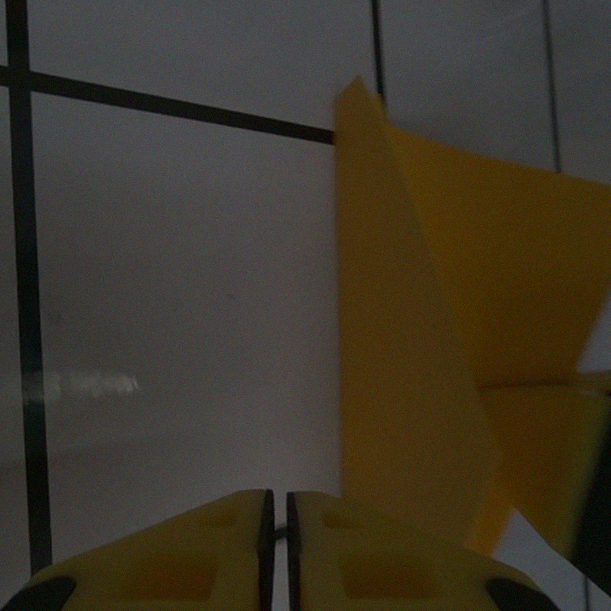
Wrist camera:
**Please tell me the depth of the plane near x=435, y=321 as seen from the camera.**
12.5 centimeters

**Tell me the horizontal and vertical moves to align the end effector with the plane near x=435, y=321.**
Right: 3.4 centimeters, up: 1.4 centimeters

